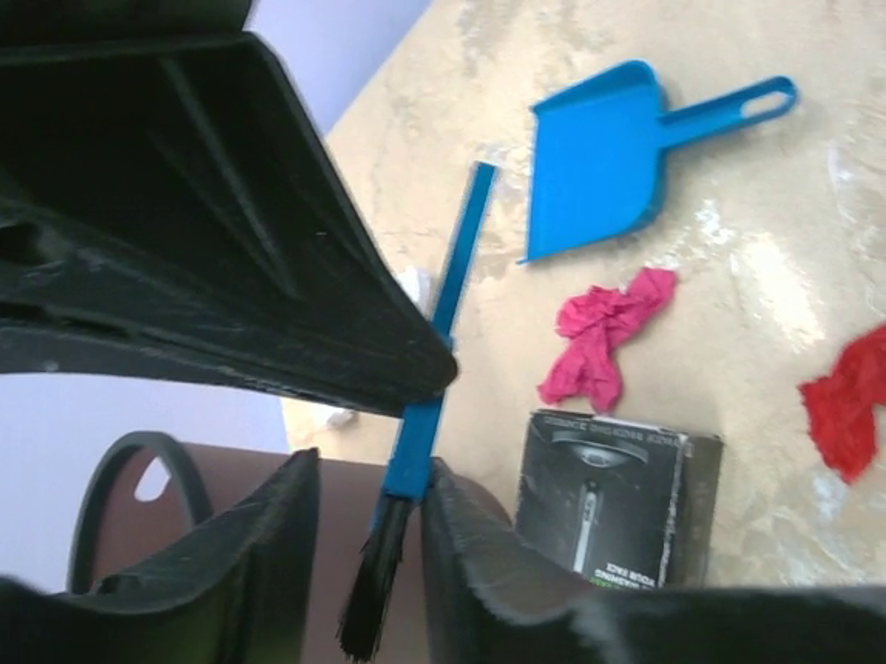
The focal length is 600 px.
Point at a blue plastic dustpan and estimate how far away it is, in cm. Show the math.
Location: (605, 132)
Edges: (531, 191), (778, 77)
Span in the image = √((778 - 531)² + (191 - 77)²) = 272 px
Actual span ≈ 17.4 cm
Distance from the camera = focal length · actual span / span in the image = 600 · 17.4 / 272 = 38.4 cm
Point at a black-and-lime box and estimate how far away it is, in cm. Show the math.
Location: (616, 494)
Edges: (519, 490), (711, 515)
Span in the image = √((711 - 519)² + (515 - 490)²) = 194 px
Actual span ≈ 10.6 cm
Distance from the camera = focal length · actual span / span in the image = 600 · 10.6 / 194 = 32.8 cm
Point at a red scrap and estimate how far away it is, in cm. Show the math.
Location: (840, 400)
Edges: (842, 351), (842, 479)
Span in the image = 479 - 351 = 128 px
Actual span ≈ 6.2 cm
Distance from the camera = focal length · actual span / span in the image = 600 · 6.2 / 128 = 29.1 cm
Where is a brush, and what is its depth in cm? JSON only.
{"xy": [411, 464], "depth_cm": 12.3}
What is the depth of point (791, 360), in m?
0.316
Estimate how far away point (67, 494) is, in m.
0.540
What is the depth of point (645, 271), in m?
0.379
